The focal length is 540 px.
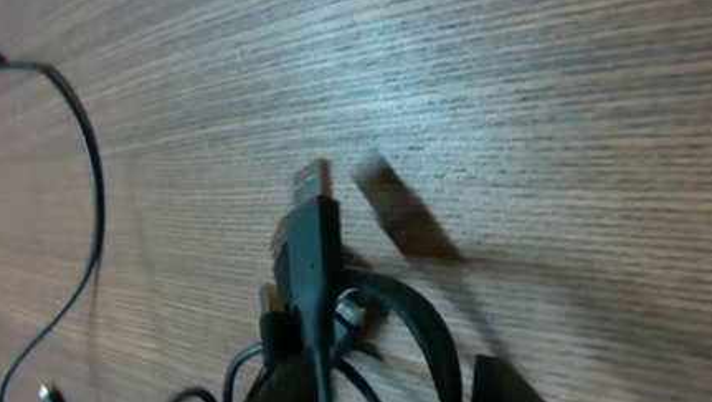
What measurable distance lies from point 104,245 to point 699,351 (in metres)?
0.24

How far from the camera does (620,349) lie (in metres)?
0.12

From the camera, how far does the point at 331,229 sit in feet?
0.45

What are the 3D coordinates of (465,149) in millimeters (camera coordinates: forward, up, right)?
(133, 13, 28)

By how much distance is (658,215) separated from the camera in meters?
0.11

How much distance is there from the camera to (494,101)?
126 millimetres

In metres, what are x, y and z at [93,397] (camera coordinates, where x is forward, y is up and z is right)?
(0.290, -0.101, -0.134)

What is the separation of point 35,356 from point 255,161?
237 mm

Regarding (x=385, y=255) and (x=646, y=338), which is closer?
(x=646, y=338)

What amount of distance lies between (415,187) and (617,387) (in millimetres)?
68

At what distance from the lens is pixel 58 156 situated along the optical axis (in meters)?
0.28

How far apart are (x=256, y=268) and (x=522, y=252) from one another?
0.10 metres

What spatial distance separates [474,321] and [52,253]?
0.818 feet

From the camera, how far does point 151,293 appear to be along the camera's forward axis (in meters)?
0.24

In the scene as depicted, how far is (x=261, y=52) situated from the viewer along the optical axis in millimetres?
175

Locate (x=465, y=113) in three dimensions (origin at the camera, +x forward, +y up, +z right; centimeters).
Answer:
(13.2, 2.2, 2.7)

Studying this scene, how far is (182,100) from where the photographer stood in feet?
0.68

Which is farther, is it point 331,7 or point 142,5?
point 142,5

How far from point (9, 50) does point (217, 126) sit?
0.593ft

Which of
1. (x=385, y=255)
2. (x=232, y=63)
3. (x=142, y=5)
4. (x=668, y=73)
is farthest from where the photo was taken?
(x=142, y=5)

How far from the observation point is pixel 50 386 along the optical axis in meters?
0.32

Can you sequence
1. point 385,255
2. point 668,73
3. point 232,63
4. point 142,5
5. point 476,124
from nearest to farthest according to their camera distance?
point 668,73 → point 476,124 → point 385,255 → point 232,63 → point 142,5

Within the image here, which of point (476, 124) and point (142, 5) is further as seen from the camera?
point (142, 5)
